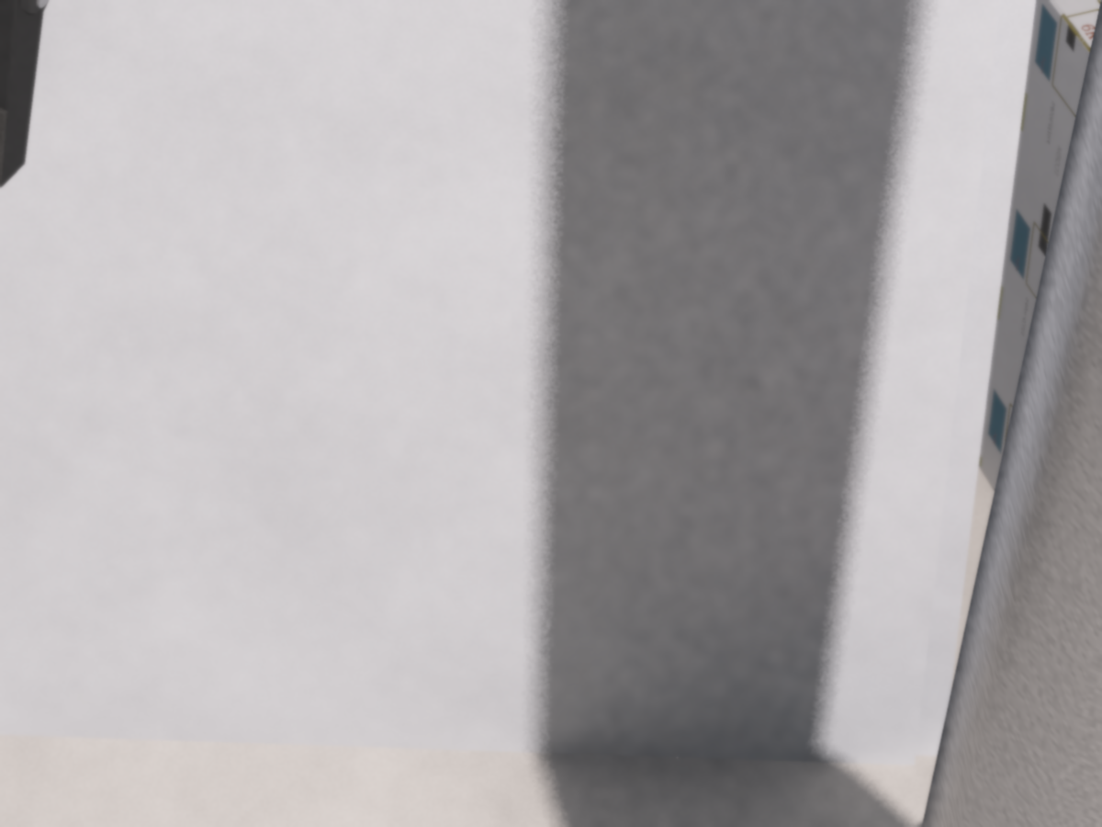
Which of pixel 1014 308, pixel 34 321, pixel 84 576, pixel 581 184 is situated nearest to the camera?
pixel 581 184

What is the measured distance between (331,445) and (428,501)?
30 millimetres

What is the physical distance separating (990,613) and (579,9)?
246mm

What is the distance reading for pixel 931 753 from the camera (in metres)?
0.765

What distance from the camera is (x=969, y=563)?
814 mm

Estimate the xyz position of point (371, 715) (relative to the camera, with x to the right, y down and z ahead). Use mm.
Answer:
(-49, 82, 762)

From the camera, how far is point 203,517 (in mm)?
709

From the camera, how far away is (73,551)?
0.721m

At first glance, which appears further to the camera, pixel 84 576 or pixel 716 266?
pixel 84 576

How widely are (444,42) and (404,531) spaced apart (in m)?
0.157

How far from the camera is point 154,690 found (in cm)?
76.0

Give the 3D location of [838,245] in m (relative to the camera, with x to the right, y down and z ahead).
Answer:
(0.065, -0.038, 0.630)

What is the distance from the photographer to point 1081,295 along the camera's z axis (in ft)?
1.056

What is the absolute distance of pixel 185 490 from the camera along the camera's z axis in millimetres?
702

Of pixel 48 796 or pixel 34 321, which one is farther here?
pixel 48 796

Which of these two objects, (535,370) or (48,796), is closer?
(535,370)

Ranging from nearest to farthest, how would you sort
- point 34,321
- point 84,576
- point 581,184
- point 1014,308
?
point 581,184
point 34,321
point 84,576
point 1014,308

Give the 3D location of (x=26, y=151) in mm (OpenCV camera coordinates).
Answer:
(-113, -56, 600)

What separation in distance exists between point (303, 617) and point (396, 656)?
28mm

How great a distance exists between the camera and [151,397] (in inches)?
26.70

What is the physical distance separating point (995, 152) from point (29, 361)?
0.771 feet

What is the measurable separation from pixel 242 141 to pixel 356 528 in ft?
0.420

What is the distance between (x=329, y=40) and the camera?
23.49 inches
